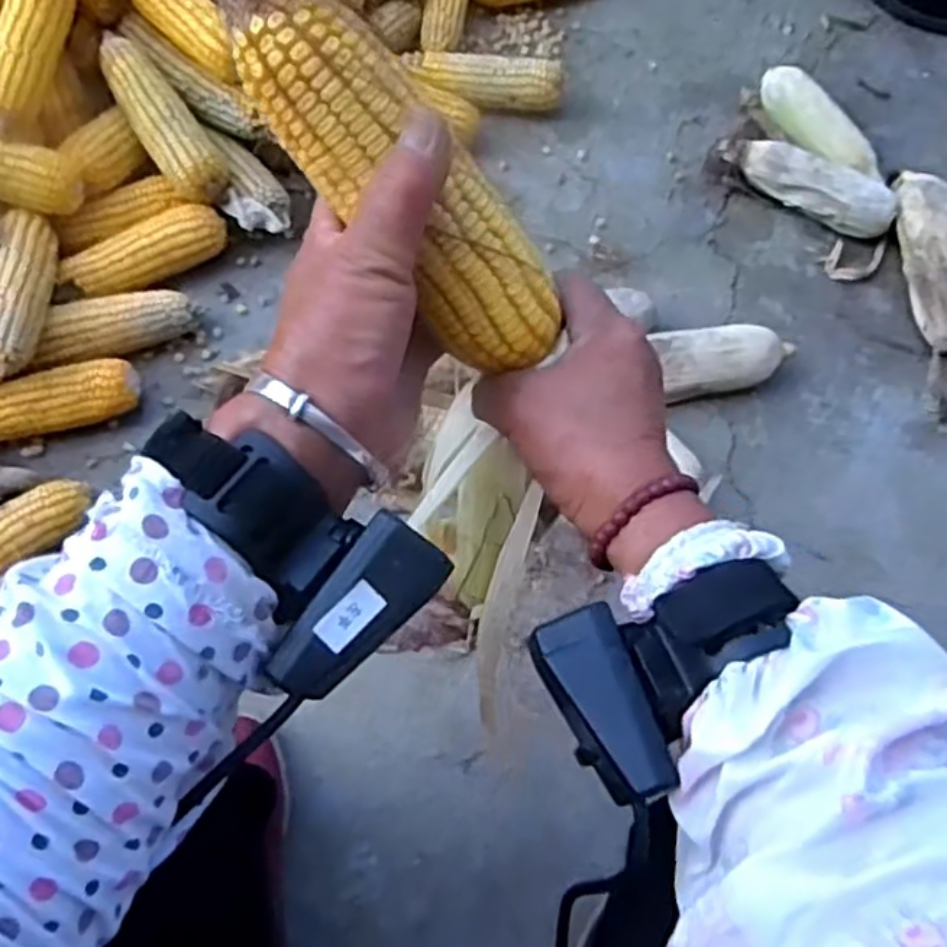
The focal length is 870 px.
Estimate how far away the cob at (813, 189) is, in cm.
88.7
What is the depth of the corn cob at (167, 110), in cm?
82.2
